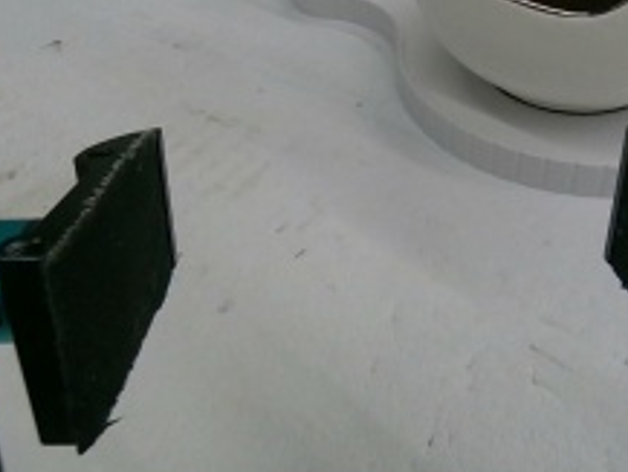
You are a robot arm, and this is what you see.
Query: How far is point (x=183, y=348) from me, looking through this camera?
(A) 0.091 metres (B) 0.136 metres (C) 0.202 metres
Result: (C) 0.202 metres
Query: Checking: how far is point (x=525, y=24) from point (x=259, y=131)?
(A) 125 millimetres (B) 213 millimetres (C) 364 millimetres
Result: (A) 125 millimetres
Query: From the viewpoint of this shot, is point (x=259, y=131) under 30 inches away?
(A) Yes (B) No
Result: (A) Yes
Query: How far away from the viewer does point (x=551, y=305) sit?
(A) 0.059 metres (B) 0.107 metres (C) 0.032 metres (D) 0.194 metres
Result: (D) 0.194 metres
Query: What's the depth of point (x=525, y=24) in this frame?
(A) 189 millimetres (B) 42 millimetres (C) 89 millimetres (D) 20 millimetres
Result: (A) 189 millimetres
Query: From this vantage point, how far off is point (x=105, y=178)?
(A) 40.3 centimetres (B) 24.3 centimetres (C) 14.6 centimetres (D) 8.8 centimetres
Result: (D) 8.8 centimetres
